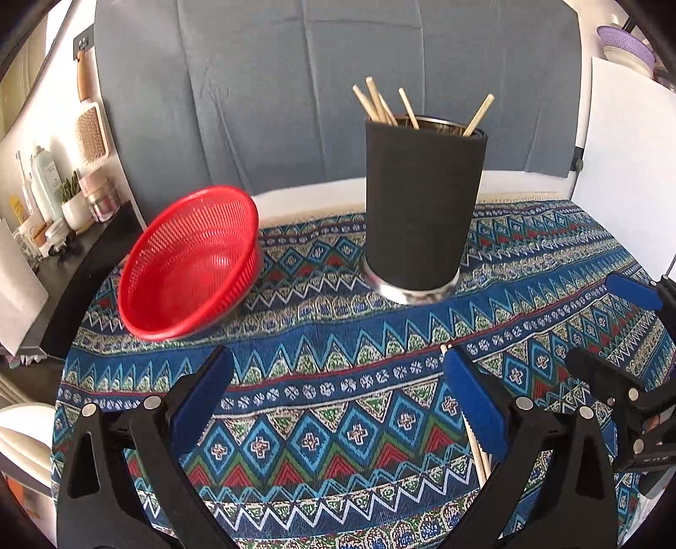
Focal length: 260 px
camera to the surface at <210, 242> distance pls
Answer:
I'd say 11.5in.
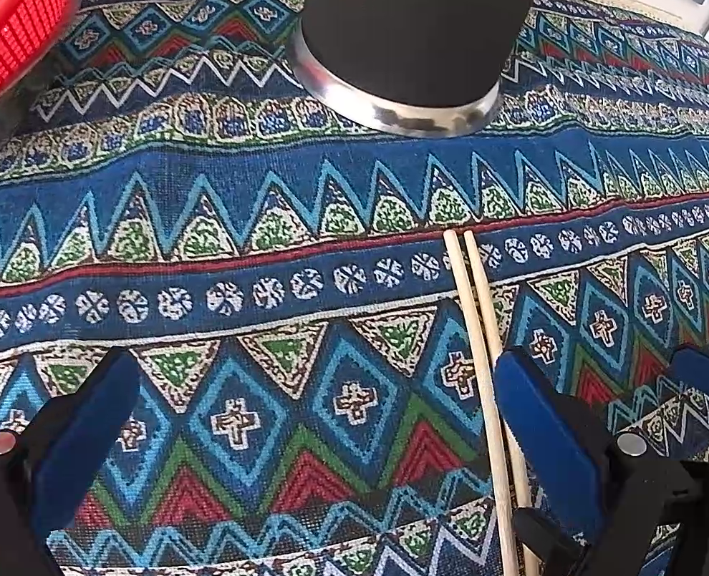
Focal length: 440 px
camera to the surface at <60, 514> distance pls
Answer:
I'd say 2.5in.
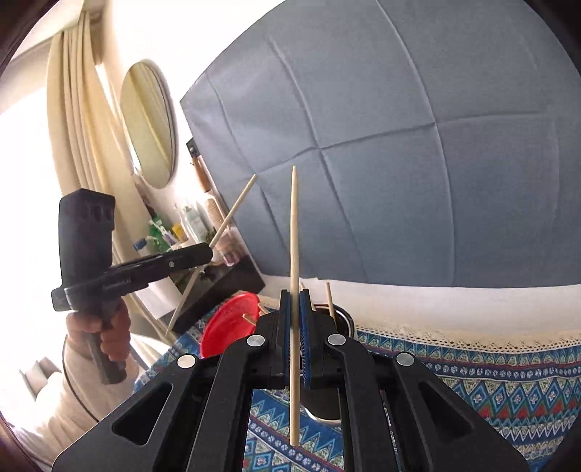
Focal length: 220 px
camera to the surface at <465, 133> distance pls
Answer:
I'd say 8.2in.
